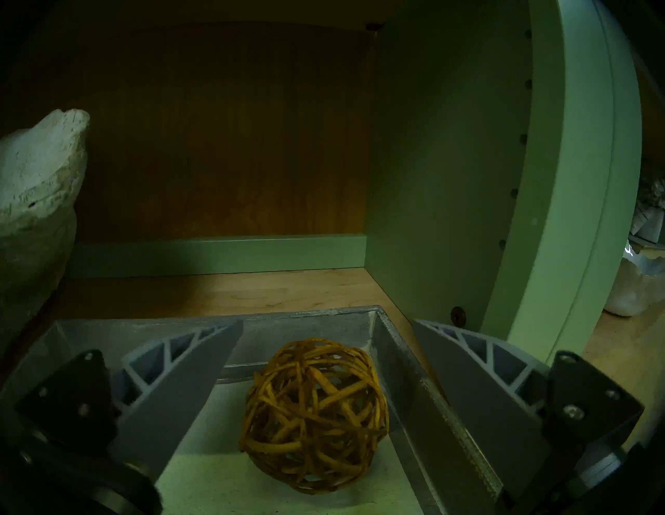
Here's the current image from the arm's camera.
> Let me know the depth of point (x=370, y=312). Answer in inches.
8.0
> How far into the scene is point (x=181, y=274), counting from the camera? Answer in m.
0.353
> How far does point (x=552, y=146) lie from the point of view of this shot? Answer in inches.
3.3
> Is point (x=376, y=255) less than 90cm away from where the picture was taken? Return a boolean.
true
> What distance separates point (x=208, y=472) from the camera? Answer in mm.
121
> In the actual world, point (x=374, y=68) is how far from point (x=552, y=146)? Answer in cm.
31.4
